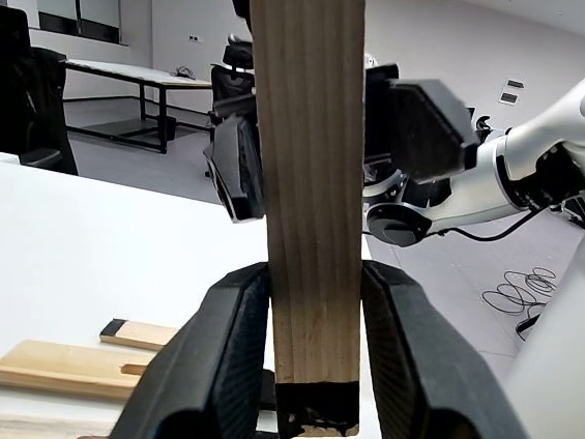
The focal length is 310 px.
closer one? the spot at <344, 31> / the spot at <256, 201>
The spot at <344, 31>
closer one? the spot at <529, 145> / the leg at <311, 187>
The leg at <311, 187>
closer one? the spot at <296, 3> / the spot at <85, 359>
The spot at <296, 3>
closer one? the spot at <332, 241> / the spot at <57, 386>
The spot at <332, 241>
